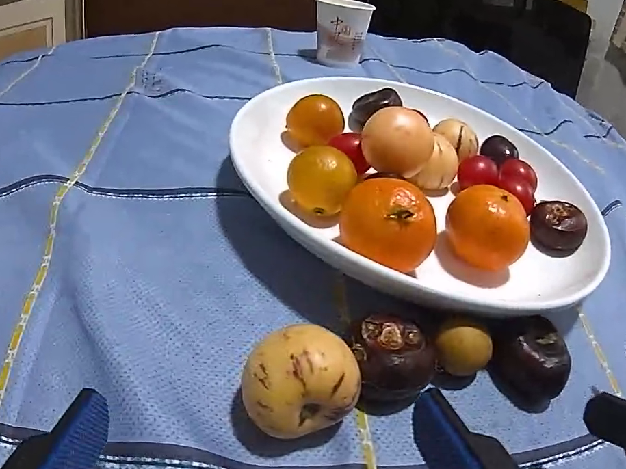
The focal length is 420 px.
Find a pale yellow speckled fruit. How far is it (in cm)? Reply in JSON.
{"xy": [301, 376], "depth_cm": 13.0}
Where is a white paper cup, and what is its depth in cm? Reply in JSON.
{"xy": [343, 21], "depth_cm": 41.3}
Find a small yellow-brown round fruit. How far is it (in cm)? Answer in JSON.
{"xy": [464, 345], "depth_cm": 15.8}
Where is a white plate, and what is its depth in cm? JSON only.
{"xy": [540, 280], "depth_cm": 20.4}
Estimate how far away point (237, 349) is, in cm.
17.7
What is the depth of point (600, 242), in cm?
19.7
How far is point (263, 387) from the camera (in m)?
0.13
